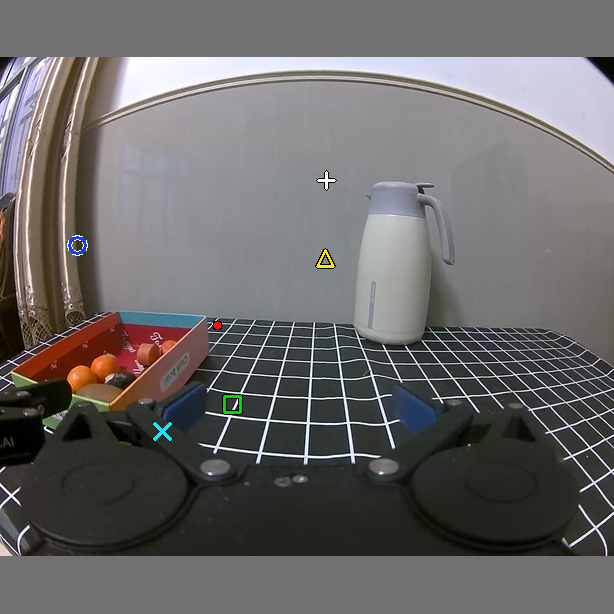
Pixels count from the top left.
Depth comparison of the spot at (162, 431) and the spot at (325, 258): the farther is the spot at (325, 258).
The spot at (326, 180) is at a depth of 20.2 in.
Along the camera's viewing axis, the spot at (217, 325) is 20.6 in out.
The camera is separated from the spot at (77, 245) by 23.5 in.
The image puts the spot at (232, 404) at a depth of 11.2 in.
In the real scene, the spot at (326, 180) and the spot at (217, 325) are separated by 13.9 in, point to point.
